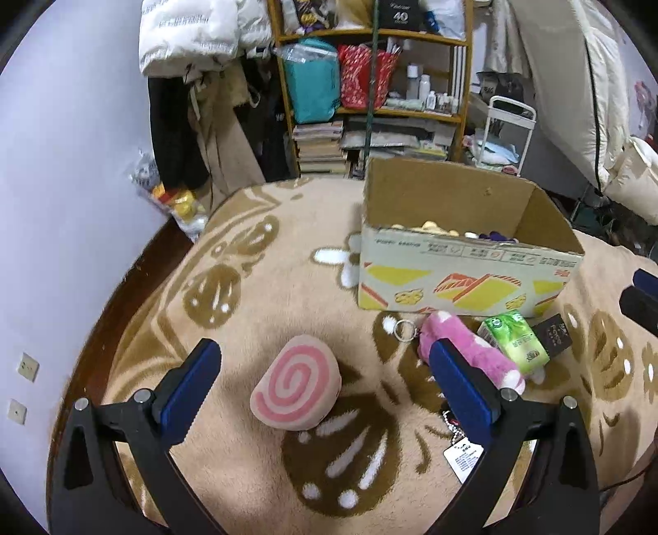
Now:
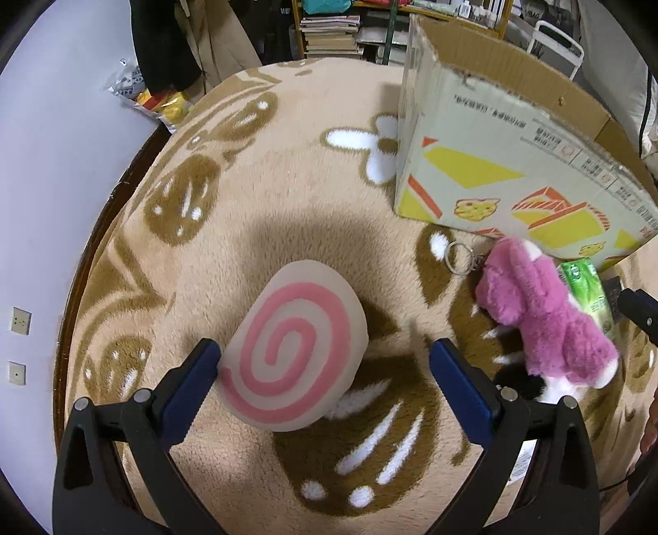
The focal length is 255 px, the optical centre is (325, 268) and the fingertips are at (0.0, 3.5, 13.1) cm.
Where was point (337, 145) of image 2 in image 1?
[321, 261]
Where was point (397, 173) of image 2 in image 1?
[360, 279]
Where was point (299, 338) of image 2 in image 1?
[301, 374]
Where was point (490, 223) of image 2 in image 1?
[422, 304]
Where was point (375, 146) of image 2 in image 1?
[347, 260]
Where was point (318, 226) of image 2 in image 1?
[310, 318]
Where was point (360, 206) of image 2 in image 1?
[336, 304]
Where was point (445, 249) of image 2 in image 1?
[394, 326]
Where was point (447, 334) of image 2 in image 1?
[397, 379]
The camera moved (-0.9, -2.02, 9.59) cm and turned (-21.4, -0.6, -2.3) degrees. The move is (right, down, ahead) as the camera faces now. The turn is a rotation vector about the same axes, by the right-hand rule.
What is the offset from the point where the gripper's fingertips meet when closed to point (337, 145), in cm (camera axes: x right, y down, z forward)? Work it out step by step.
Match in image 1: (321, 261)
Lens distortion: too large to triangulate
Estimated depth ≈ 19.7 cm
Right of the camera ≈ 1.0 cm
Down from the camera ≈ -10.4 cm
From the fingertips = (right, down, depth) − fingertips = (1.0, -10.4, 19.7) − (0.0, 3.5, 13.1) = (1.0, -13.9, 6.6) cm
Between the fingers? no
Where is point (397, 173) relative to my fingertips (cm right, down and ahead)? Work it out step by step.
Match in image 1: (360, 279)
Lens distortion: too large to triangulate
Estimated depth ≈ 17.1 cm
Right of the camera ≈ 5.2 cm
Down from the camera ≈ -7.0 cm
From the fingertips = (right, down, depth) − fingertips = (5.2, -7.0, 17.1) − (0.0, 3.5, 13.1) = (5.2, -10.5, 4.0) cm
Between the fingers? no
